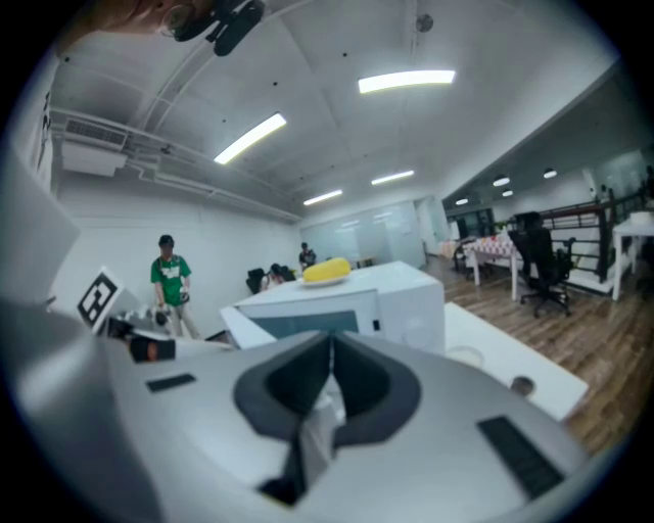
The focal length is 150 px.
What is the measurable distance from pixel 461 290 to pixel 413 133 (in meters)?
3.840

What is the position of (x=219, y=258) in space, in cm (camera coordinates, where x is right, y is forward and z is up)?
(-237.4, 286.7, -3.6)

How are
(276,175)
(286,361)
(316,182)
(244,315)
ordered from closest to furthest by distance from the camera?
1. (286,361)
2. (244,315)
3. (276,175)
4. (316,182)

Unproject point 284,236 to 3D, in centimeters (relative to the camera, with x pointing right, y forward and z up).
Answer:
(-162.6, 529.5, 73.8)

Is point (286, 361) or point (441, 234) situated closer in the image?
point (286, 361)

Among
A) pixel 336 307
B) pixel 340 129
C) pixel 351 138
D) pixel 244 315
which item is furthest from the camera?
pixel 351 138

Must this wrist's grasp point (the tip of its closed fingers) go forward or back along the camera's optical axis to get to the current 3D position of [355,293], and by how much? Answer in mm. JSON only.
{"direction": "forward", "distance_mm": 151}

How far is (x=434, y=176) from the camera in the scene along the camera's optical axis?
4380 mm

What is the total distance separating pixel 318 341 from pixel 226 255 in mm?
3765

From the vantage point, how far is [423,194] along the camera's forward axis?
462.4cm

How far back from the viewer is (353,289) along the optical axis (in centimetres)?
27.5

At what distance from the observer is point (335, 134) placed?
2.985 meters

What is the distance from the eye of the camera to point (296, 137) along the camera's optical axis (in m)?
2.847

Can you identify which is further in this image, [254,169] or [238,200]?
[254,169]

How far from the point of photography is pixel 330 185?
17.534 ft

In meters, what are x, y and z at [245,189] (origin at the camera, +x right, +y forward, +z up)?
(-2.217, 3.541, 1.776)

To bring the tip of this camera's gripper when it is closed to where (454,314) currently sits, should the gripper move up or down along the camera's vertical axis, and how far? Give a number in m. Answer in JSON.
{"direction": "down", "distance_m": 0.172}

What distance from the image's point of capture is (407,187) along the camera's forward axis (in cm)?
475.0

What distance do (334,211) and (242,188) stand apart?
3146mm

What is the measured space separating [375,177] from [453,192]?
2578 millimetres

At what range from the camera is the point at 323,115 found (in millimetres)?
2383

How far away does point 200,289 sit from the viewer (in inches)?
92.34

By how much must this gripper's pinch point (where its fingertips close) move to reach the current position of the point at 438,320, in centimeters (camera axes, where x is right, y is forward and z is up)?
(17.1, 8.9, -4.3)

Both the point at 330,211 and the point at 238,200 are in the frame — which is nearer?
the point at 238,200

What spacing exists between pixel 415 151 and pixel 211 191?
5597 millimetres

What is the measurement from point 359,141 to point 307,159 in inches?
58.00

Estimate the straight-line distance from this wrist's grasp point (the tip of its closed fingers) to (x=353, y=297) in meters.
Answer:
0.160
